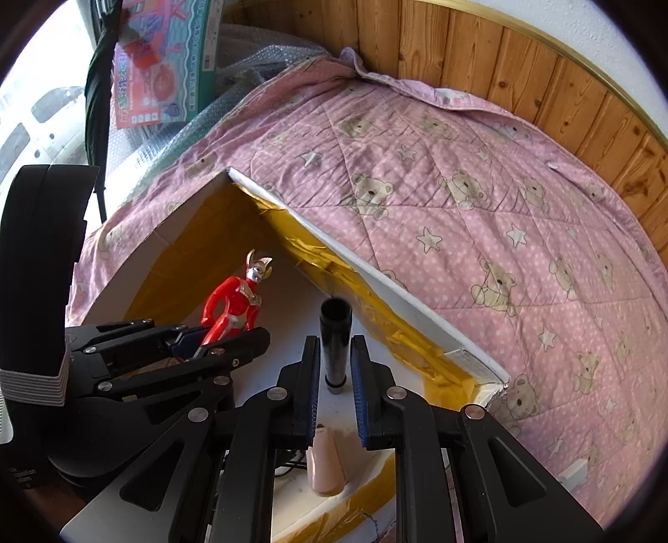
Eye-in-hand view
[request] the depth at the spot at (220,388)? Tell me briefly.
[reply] Looks like 0.085 m.
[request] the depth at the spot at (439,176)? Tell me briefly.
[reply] Looks like 0.288 m.
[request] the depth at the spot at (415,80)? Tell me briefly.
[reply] Looks like 0.367 m.
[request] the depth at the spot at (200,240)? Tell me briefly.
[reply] Looks like 0.190 m.
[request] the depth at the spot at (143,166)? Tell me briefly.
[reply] Looks like 0.398 m.
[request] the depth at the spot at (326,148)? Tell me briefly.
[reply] Looks like 0.306 m.
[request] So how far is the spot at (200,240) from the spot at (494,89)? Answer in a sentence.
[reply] That's roughly 0.482 m.
